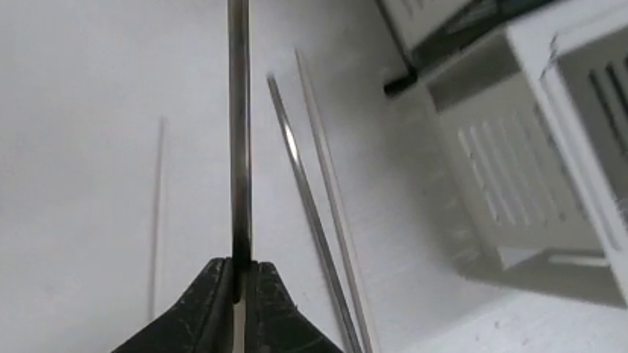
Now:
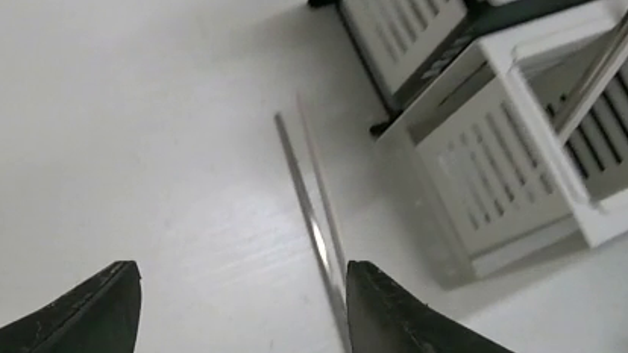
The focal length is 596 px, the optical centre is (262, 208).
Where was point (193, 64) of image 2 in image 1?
[169, 18]
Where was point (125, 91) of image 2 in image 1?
[90, 60]
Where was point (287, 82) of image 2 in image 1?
[284, 32]
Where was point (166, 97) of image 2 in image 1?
[138, 64]
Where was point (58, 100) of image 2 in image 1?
[15, 77]
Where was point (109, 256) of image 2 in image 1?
[86, 256]
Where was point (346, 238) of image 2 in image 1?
[351, 221]
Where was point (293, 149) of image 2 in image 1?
[290, 117]
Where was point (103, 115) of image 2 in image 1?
[68, 92]
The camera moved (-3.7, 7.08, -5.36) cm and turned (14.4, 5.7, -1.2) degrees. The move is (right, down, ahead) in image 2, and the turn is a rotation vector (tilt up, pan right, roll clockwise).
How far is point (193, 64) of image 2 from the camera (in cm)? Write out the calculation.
Match in image 1: (169, 18)
Lens distortion: small
With the camera's turn undone = (169, 18) rotated by (-14.4, -5.7, 1.2) degrees = (115, 169)
Shift in y = 169 − 64 = 105 px
Pixels from centre = 169 − 208 = -39 px
Depth = (focal length × move down − pixels from centre × move ahead) / shift = (596 × 7.08 − (-39) × (-5.36)) / 105 = (4219.68 − 209.04) / 105 = 4010.64 / 105 = 38.2 cm
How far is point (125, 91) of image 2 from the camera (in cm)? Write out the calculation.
Match in image 1: (90, 60)
Lens distortion: small
With the camera's turn undone = (90, 60) rotated by (-14.4, -5.7, 1.2) degrees = (32, 206)
Shift in y = 206 − 91 = 115 px
Pixels from centre = 206 − 208 = -2 px
Depth = (focal length × move down − pixels from centre × move ahead) / shift = (596 × 7.08 − (-2) × (-5.36)) / 115 = (4219.68 − 10.72) / 115 = 4208.96 / 115 = 36.6 cm
